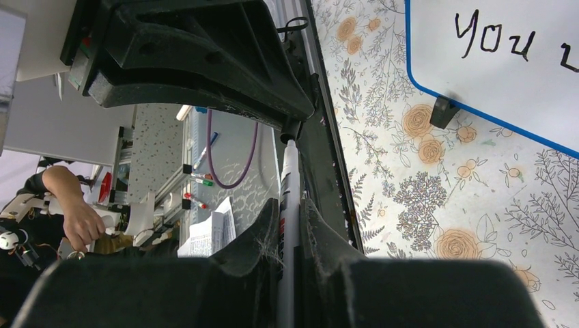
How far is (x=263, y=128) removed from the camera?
1.968 ft

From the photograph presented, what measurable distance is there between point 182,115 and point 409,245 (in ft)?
2.766

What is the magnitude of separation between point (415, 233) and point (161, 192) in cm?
86.2

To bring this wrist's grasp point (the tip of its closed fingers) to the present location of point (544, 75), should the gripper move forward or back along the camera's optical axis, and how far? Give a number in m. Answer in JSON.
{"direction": "forward", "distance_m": 0.056}

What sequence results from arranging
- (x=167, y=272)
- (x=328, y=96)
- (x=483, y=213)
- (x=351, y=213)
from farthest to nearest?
(x=328, y=96), (x=351, y=213), (x=483, y=213), (x=167, y=272)

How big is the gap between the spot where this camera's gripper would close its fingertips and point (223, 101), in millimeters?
75

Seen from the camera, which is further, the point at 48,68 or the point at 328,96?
the point at 328,96

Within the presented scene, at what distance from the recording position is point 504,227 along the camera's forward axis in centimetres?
26.0

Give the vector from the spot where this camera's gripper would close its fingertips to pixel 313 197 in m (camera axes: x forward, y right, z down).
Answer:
(0.305, 0.033, 0.028)

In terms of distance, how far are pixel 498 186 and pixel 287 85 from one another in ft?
0.720

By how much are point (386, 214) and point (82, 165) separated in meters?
2.788

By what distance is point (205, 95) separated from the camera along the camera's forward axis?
0.169 meters

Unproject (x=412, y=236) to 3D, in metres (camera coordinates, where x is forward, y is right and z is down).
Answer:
(0.323, 0.132, 0.076)

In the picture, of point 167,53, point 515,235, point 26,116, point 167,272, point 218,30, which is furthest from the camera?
point 26,116

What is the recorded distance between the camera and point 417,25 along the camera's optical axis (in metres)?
0.277

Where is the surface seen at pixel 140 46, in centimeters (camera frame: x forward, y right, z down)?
(11.9, -6.2, -4.9)

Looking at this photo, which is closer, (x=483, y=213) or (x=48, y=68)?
(x=48, y=68)

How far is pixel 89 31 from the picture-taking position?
0.124 m

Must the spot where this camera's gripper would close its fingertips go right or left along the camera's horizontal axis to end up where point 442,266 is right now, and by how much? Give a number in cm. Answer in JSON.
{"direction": "right", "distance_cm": 1.8}

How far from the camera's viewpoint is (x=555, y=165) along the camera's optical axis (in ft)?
0.794

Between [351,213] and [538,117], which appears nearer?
[538,117]

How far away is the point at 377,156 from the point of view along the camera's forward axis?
1.239 feet

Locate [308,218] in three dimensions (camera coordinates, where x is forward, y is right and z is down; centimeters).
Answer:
(10.9, 0.6, 1.9)

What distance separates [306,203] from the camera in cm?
13.0

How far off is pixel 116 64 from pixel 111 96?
15 millimetres

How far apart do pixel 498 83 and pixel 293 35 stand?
411mm

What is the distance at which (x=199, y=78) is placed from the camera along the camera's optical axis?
0.163 metres
